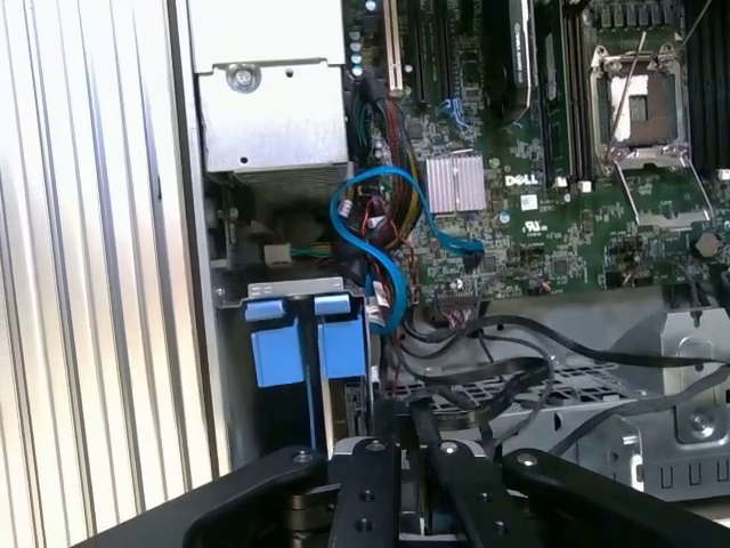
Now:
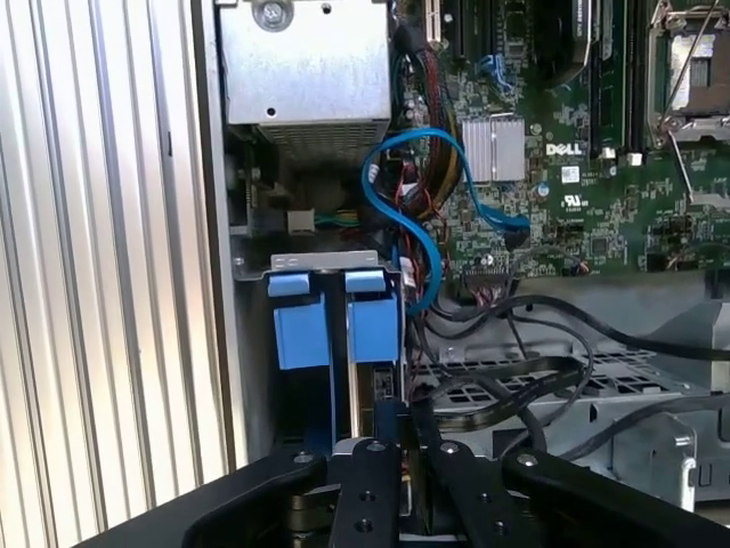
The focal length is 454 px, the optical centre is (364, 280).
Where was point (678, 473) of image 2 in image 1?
[628, 469]
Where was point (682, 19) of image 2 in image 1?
[618, 63]
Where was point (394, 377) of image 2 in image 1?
[362, 391]
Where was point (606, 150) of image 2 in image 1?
[558, 179]
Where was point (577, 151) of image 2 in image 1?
[534, 181]
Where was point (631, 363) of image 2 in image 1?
[597, 375]
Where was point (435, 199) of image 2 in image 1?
[401, 230]
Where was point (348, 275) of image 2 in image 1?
[317, 300]
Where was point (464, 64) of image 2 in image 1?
[426, 108]
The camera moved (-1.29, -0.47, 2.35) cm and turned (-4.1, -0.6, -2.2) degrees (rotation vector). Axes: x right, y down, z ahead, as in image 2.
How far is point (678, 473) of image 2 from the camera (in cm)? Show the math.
Match in image 1: (628, 469)
Lens distortion: small
Without the rotation = (628, 469) rotated by (4.1, 0.6, 2.2) degrees = (620, 443)
Parallax in x = 620 - 678 = -58 px
Pixels from centre = 620 - 364 = 256 px
Depth = (focal length × move right - pixels from centre × move ahead) / parallax = (454 × (-1.29) - 256 × 2.35) / (-58) = (-585.66 - 601.6) / (-58) = -1187.26 / (-58) = 20.5 cm
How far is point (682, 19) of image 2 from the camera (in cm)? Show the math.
Match in image 1: (618, 63)
Lens distortion: small
Without the rotation = (618, 63) rotated by (4.1, 0.6, 2.2) degrees = (643, 31)
Parallax in x = 643 - 682 = -39 px
Pixels from centre = 643 - 364 = 279 px
Depth = (focal length × move right - pixels from centre × move ahead) / parallax = (454 × (-1.29) - 279 × 2.35) / (-39) = (-585.66 - 655.65) / (-39) = -1241.31 / (-39) = 31.8 cm
